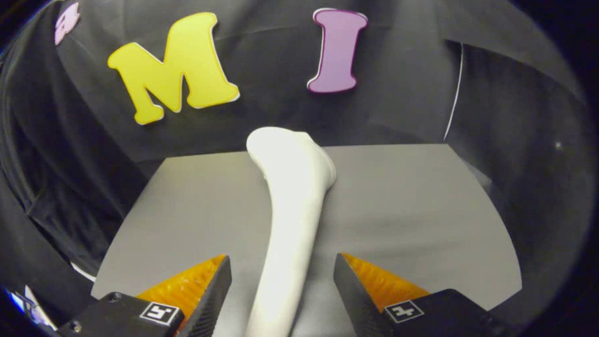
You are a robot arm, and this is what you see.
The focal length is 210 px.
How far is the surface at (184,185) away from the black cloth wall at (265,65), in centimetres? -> 45.0 centimetres
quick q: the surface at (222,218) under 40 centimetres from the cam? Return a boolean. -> True
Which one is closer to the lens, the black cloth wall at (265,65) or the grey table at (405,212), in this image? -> The grey table
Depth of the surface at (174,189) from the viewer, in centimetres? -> 28.6 centimetres
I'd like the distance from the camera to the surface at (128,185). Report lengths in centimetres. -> 26.8 centimetres
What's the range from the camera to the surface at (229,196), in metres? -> 0.261 metres
